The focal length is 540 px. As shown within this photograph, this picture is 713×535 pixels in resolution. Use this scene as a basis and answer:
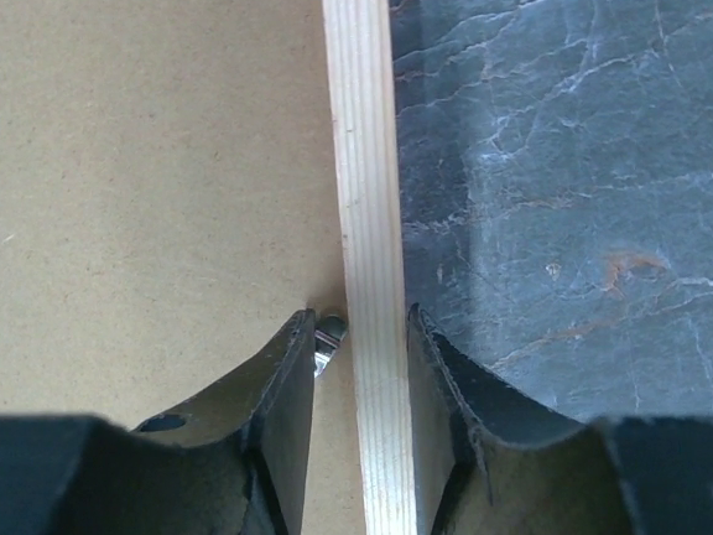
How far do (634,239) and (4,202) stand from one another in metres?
0.183

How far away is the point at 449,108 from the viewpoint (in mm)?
146

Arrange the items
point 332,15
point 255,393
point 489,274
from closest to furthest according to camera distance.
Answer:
point 255,393
point 332,15
point 489,274

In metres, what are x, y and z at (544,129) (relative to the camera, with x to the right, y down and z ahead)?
(0.052, -0.038, 0.146)

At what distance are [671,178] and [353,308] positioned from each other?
9.6 cm

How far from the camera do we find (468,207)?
0.153m

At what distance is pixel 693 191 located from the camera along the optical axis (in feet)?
0.485

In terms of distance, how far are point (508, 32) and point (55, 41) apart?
0.122m

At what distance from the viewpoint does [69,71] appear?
0.146 m

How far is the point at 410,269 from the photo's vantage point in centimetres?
15.9

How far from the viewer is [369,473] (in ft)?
0.538

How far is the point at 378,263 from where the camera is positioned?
0.477 feet

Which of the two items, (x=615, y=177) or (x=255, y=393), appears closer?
(x=255, y=393)

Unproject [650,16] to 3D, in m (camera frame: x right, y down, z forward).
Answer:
(0.077, -0.066, 0.137)

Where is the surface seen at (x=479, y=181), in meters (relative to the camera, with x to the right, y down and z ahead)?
(0.035, -0.024, 0.151)

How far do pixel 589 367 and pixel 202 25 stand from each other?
0.489 ft

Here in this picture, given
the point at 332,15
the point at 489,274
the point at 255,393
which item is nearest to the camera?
the point at 255,393

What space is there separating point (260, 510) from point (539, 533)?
36 mm

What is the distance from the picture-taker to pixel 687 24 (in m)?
0.137

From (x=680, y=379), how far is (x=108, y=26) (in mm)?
194

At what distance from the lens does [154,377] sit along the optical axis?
0.168 metres

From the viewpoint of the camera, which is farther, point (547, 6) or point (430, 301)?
point (430, 301)
